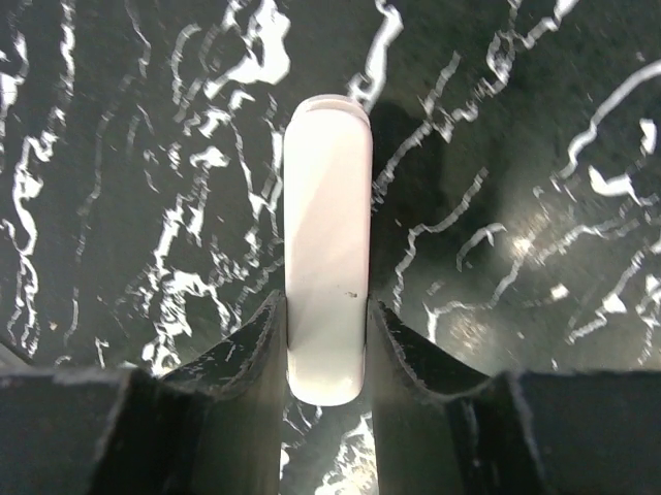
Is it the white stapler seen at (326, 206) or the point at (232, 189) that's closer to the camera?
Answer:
The white stapler seen at (326, 206).
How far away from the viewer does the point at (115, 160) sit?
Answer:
Around 24.1cm.
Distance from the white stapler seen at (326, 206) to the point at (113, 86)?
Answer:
Around 17.8cm.
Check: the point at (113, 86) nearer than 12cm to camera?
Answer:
Nope.
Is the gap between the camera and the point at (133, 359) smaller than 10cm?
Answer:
Nope.
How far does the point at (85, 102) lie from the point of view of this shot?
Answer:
Around 23.8cm.
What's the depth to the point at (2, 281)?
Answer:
Around 31.1cm.
